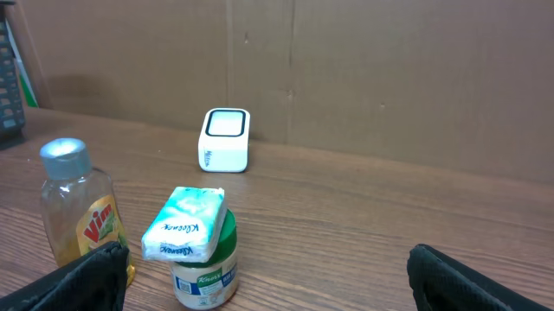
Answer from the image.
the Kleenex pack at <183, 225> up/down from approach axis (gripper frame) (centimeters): 7.1 down
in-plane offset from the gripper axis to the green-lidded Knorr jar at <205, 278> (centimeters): 6.2 to the left and 13.3 down
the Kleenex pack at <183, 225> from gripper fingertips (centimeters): 14.4
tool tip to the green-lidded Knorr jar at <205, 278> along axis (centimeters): 10.8
